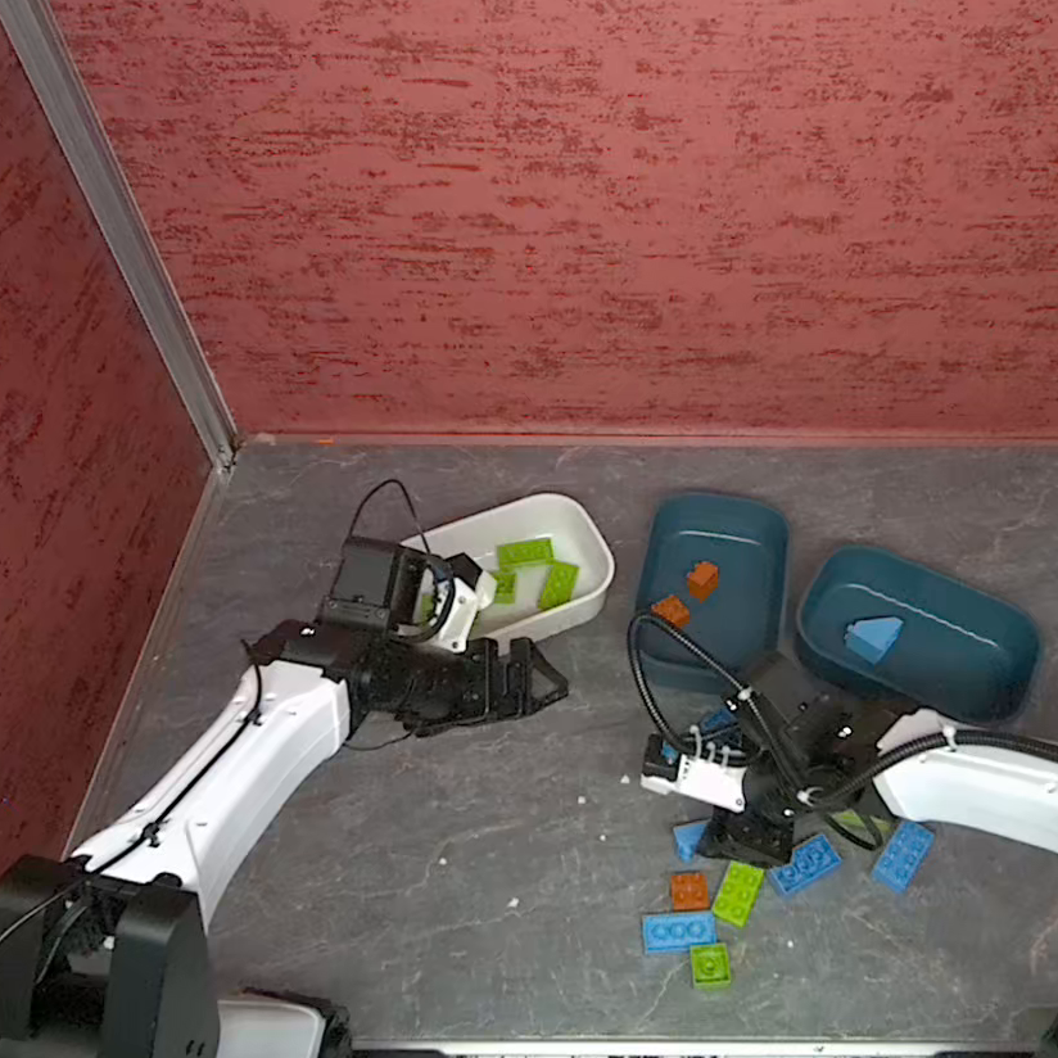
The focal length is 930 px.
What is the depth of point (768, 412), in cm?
124.8
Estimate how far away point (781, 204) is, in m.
1.008
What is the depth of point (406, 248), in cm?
105.3
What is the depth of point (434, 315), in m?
1.125
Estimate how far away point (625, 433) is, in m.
1.284
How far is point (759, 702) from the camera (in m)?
0.719
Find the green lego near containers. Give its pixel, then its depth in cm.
(520, 554), 112.4 cm
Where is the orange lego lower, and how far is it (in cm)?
(690, 893), 85.0 cm
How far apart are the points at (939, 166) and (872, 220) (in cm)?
8.6
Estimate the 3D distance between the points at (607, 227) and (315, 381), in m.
0.453
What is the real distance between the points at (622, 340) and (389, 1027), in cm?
77.7
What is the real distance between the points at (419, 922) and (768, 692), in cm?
39.8
